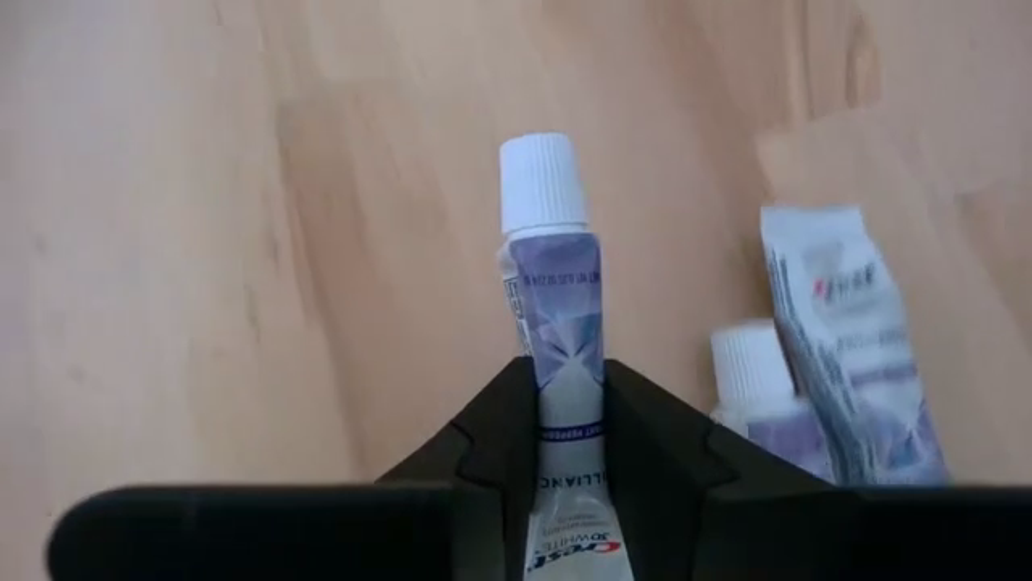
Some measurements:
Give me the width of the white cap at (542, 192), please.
about 15 millimetres
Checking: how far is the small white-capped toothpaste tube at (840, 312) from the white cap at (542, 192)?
about 83 millimetres
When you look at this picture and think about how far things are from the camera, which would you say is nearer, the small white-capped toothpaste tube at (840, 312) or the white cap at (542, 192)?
the white cap
